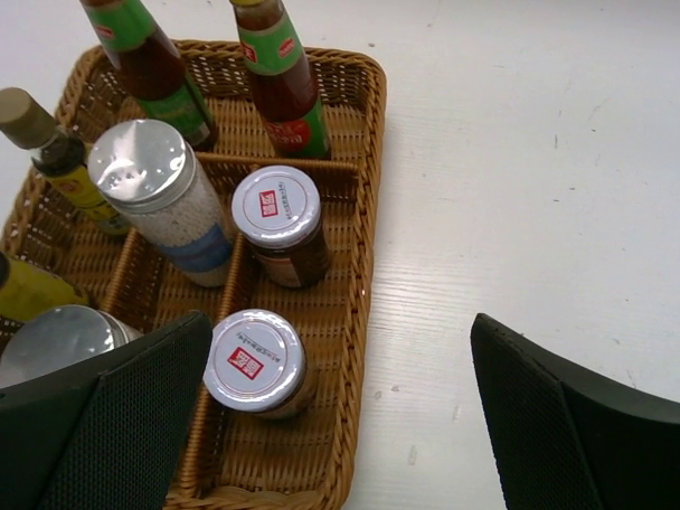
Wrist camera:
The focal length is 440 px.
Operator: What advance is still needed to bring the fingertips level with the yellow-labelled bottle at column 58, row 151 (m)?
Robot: Estimated 0.171 m.
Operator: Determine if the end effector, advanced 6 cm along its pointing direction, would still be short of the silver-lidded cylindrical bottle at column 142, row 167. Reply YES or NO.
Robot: YES.
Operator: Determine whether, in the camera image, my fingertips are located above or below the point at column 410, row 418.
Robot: The fingertips appear above the point at column 410, row 418 in the camera image.
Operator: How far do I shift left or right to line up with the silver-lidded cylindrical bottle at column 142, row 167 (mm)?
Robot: Roughly 118 mm to the left.
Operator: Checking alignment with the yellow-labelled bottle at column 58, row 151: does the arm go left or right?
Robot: That's left.
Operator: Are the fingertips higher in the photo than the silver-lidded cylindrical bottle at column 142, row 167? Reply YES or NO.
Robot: NO.
